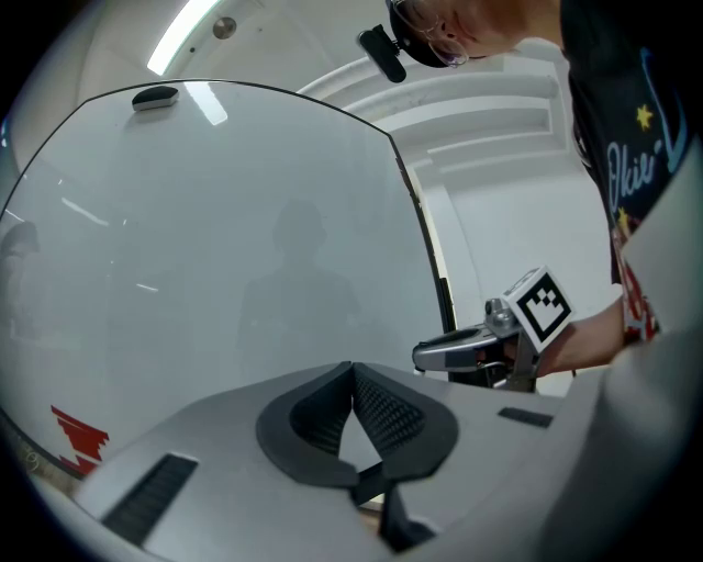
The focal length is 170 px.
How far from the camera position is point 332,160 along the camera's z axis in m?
0.30

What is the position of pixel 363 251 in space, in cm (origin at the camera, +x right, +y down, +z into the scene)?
(2.0, -4.9, 27.8)

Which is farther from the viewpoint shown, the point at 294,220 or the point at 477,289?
the point at 477,289

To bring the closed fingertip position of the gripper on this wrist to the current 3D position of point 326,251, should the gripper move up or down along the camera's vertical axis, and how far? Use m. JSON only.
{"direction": "up", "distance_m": 0.096}

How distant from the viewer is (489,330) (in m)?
0.16

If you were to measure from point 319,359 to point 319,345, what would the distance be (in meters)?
0.02

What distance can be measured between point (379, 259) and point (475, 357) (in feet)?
0.68

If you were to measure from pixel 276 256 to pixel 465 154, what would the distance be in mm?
1047

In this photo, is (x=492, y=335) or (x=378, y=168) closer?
(x=492, y=335)

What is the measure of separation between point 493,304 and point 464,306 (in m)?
0.45

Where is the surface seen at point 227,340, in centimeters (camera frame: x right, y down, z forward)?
(-13.7, 6.7, 15.3)

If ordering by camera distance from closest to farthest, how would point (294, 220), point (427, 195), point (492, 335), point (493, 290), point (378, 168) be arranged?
point (492, 335)
point (294, 220)
point (378, 168)
point (493, 290)
point (427, 195)

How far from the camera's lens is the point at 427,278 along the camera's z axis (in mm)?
351

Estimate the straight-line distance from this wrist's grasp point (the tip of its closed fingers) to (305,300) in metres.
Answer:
0.12

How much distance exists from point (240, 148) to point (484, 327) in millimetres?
467

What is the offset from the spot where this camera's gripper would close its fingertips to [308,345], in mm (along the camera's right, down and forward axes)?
(-62, 28, 87)

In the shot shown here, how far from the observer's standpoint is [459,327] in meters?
0.53

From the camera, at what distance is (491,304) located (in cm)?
17.3

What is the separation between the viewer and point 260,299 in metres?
0.18

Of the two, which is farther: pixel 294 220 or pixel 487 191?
pixel 487 191

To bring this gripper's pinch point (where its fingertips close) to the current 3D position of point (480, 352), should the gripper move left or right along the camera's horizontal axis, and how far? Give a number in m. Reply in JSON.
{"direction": "right", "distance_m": 0.128}

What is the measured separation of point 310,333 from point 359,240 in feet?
0.56

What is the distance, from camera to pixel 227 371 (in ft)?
0.47

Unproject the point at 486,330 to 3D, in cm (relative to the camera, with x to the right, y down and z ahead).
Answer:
(16.3, 6.1, 16.3)

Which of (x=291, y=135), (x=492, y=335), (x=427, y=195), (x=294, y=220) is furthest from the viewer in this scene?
(x=427, y=195)

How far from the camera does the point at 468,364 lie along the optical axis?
0.14 metres

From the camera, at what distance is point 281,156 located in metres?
0.25
